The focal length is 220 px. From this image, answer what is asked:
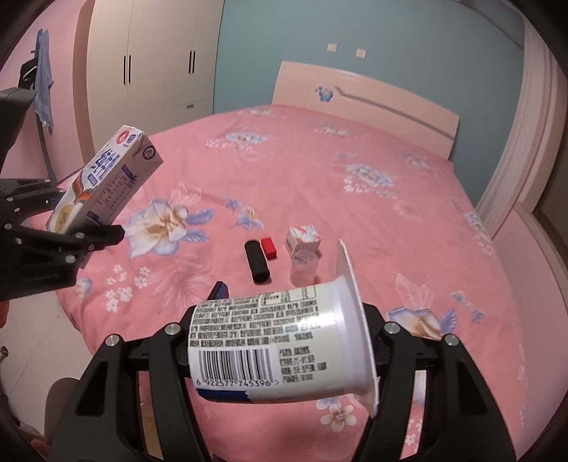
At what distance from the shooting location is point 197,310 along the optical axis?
0.279 ft

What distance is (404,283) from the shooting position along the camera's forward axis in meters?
0.410

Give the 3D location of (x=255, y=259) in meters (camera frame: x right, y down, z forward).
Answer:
(-0.050, 0.050, 0.400)

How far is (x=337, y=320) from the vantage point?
0.230 ft

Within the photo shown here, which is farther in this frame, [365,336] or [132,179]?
[132,179]

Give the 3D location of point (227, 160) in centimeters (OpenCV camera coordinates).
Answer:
(-20.1, -26.5, 75.1)

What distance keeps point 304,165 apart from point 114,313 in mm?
763

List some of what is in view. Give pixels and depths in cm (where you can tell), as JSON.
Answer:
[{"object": "clear plastic cup", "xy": [304, 270]}, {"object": "black roll", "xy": [257, 261], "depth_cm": 39.6}, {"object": "curtain", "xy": [533, 107]}, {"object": "small white box", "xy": [304, 240], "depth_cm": 42.0}, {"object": "pink floral bedspread", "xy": [355, 199], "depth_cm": 65.9}, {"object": "red block", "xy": [269, 247], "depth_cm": 43.7}]

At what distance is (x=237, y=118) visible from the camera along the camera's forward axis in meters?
1.313

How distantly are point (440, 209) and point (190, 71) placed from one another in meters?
2.551

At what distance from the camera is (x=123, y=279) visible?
32.7 centimetres

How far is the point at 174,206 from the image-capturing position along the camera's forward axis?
51.3 centimetres

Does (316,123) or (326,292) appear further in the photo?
(316,123)

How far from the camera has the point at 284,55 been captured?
5.400 ft

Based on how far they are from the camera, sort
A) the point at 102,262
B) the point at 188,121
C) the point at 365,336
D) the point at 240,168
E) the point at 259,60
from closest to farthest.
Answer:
the point at 365,336 → the point at 102,262 → the point at 240,168 → the point at 259,60 → the point at 188,121

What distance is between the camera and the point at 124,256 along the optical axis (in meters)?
0.367

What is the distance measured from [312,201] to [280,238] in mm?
194

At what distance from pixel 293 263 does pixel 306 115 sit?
5.378 ft
